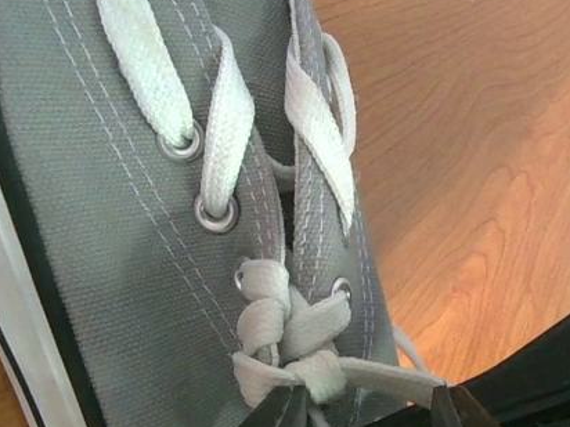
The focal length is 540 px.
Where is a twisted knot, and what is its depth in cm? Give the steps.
Pixel: (287, 333)
Edge pixels: (236, 332), (336, 336)
Span in pixels = sqrt((336 - 236)**2 + (336 - 332)**2) = 100 px
True span ~ 1.9 cm
Distance = focal length * true span / span in pixels = 540 * 1.9 / 100 = 10.3 cm
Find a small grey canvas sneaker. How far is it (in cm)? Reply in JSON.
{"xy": [143, 129], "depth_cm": 10.7}
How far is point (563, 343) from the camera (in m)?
0.105
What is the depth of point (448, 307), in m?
0.250
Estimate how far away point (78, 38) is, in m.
0.100
